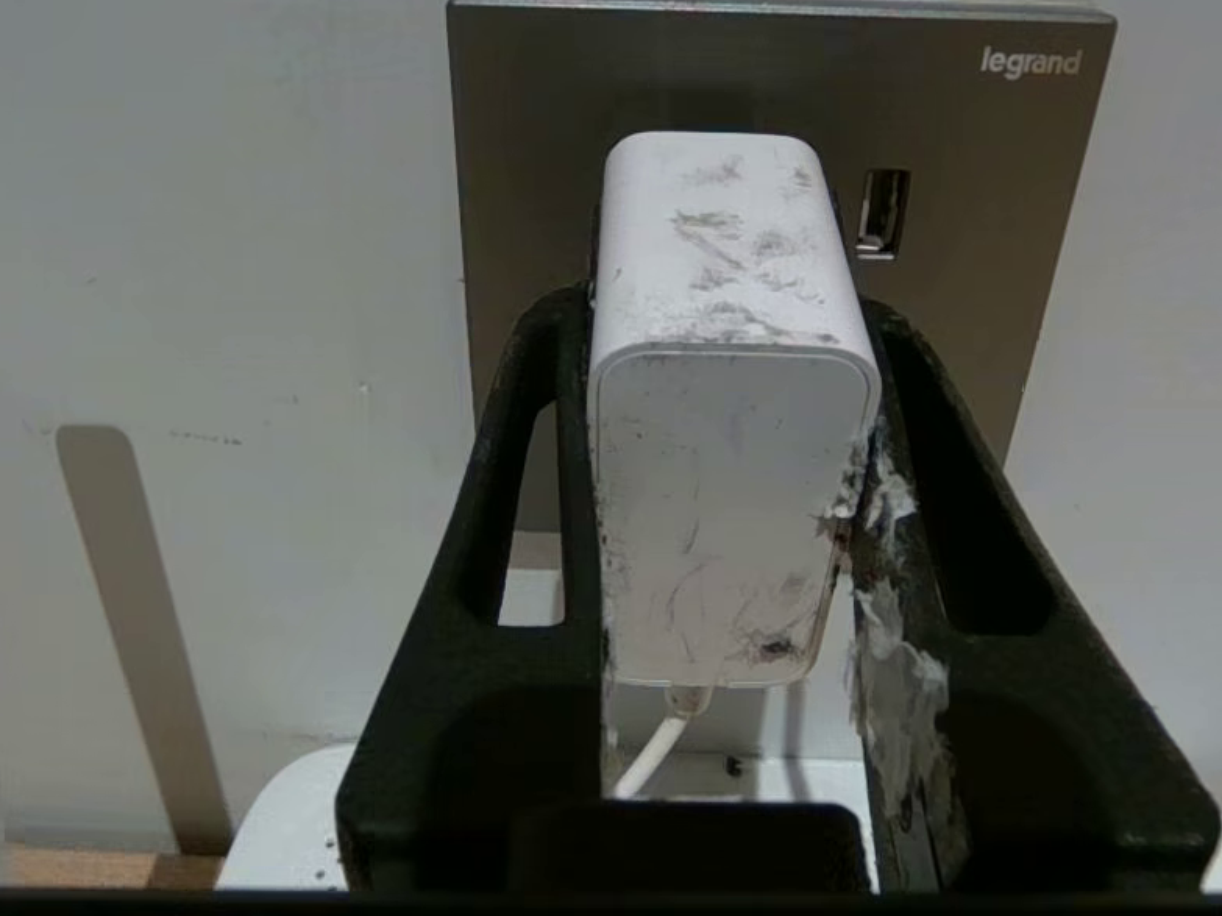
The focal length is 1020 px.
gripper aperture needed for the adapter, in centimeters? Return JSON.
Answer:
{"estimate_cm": 2.8}
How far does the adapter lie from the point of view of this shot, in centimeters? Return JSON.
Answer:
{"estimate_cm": 10.1}
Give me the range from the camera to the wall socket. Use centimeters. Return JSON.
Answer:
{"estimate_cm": 14.7}
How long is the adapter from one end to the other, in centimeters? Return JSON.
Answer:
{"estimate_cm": 6.8}
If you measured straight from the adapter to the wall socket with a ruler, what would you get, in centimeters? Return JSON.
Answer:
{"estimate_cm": 7.2}
